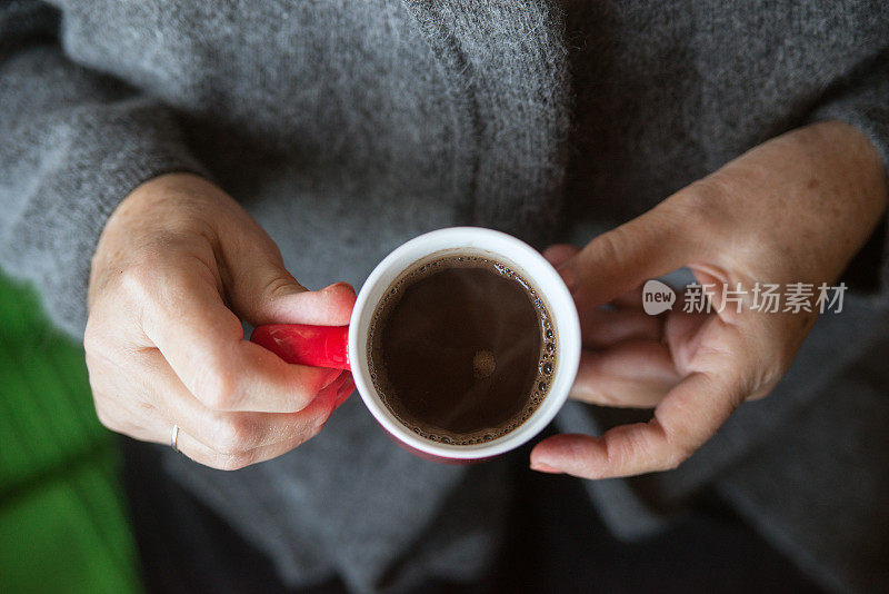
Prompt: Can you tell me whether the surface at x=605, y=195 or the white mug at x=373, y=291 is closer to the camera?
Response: white mug at x=373, y=291

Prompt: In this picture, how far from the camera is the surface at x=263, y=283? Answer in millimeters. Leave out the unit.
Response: 289

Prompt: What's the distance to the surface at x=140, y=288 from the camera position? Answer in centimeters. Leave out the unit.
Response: 27.1

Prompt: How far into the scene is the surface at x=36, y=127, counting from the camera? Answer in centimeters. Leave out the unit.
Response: 35.5

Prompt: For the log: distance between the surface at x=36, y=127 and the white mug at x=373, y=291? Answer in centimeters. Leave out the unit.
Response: 19.5

